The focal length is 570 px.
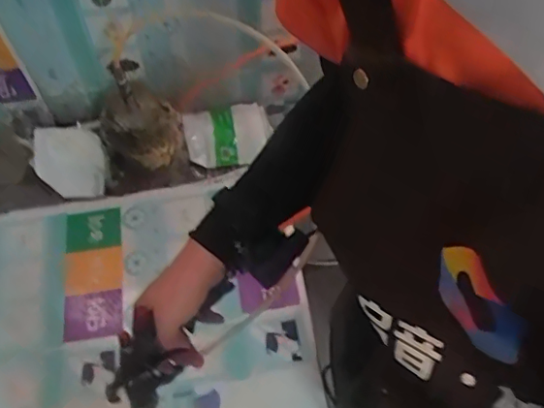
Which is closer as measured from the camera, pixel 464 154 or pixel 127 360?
pixel 464 154

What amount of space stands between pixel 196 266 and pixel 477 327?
0.298 m

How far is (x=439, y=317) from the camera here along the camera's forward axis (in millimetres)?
399

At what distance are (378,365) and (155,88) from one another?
2.196ft

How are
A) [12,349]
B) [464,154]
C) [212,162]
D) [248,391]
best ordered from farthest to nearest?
[212,162] → [12,349] → [248,391] → [464,154]

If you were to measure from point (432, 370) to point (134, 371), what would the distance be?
0.318 m

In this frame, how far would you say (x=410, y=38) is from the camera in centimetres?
31.9

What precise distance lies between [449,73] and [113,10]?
0.702 meters

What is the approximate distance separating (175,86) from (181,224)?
24.0 cm

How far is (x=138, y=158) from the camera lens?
987 mm

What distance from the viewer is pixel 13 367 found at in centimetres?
83.4

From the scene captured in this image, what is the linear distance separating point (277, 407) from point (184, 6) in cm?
60.3

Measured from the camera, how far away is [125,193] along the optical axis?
3.220 ft

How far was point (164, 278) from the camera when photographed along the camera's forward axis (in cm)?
60.2

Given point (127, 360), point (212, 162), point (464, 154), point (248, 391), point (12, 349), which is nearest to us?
point (464, 154)

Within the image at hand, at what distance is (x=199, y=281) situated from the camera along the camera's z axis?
580 mm

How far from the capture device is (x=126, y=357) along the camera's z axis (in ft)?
1.853

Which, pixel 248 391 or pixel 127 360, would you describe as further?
pixel 248 391

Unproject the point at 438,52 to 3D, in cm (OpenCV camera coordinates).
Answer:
(8.6, -7.8, 29.5)

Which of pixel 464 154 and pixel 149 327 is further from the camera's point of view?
pixel 149 327

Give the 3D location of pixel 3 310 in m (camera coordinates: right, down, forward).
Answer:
(-0.415, 0.165, 0.875)

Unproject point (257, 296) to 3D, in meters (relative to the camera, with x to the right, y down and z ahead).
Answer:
(-0.022, 0.136, 0.839)

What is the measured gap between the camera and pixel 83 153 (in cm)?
99.9
